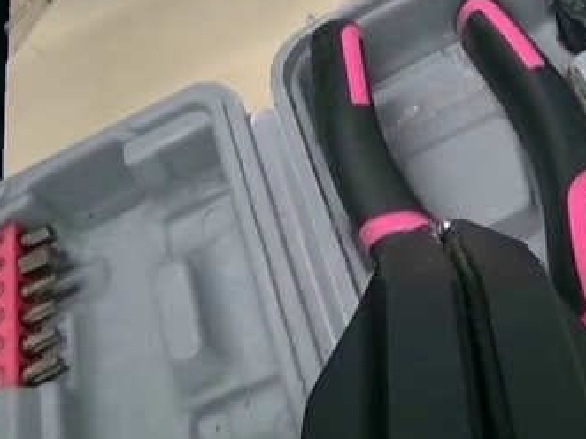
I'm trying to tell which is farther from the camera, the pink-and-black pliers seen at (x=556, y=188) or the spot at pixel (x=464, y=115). Between the pink-and-black pliers seen at (x=556, y=188) and the spot at pixel (x=464, y=115), the greater distance from the camera belongs to the spot at pixel (x=464, y=115).
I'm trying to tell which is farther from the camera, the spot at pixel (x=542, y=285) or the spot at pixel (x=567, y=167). Between the spot at pixel (x=542, y=285) and the spot at pixel (x=567, y=167), the greater distance from the camera belongs to the spot at pixel (x=567, y=167).
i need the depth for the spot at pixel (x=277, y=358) The distance between the lens and the spot at pixel (x=277, y=358) is 0.14 m.
